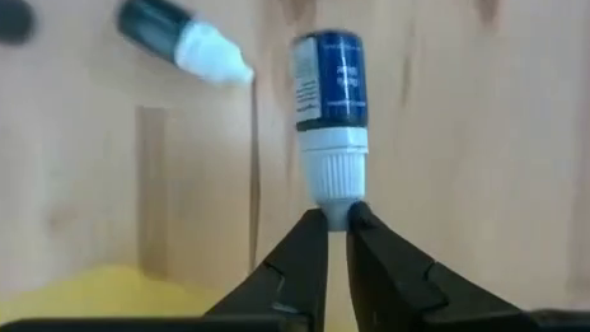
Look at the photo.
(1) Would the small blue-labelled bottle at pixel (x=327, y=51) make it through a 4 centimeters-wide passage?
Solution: yes
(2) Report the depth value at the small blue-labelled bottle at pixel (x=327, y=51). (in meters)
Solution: 0.110 meters
